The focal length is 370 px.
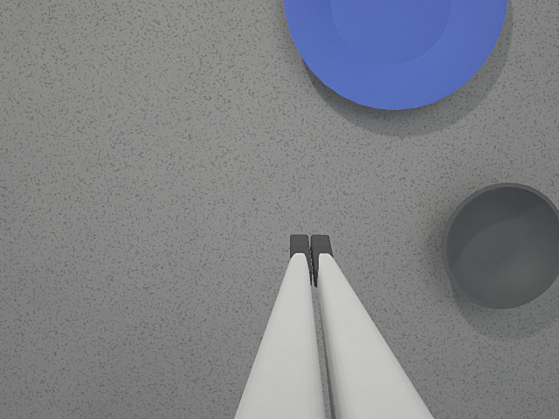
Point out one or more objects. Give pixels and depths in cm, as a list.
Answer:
- bowl (502,245): 28.3 cm

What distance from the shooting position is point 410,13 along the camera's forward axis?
10.43 inches

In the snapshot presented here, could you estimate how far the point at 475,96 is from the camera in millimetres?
276

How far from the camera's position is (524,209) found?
27.5 centimetres

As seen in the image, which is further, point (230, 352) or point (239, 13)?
point (230, 352)

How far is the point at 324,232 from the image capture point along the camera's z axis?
0.922ft

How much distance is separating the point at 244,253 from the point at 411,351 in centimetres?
15.4

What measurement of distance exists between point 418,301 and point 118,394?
0.246 meters

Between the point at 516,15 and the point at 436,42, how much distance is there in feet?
0.214

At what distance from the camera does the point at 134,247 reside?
0.276 m

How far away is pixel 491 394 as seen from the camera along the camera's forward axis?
298mm

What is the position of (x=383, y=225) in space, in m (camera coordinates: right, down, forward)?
(0.080, 0.012, 0.282)

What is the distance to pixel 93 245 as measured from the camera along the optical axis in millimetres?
275

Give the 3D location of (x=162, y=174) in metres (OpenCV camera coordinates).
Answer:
(-0.086, -0.026, 0.272)

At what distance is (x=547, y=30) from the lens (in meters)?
0.274

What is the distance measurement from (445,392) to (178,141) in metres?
0.288

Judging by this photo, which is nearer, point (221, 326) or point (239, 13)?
point (239, 13)
